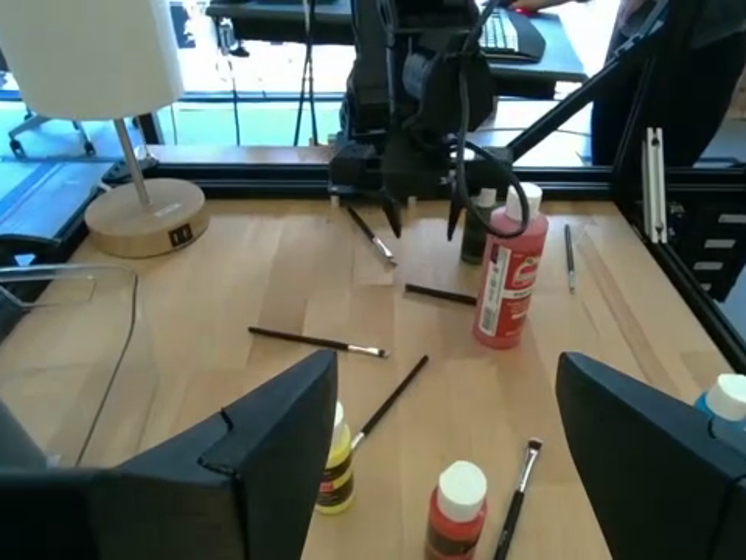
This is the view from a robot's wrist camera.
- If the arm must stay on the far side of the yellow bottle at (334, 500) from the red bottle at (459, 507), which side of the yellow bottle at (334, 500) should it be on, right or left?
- Left
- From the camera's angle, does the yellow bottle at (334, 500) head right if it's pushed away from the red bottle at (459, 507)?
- No
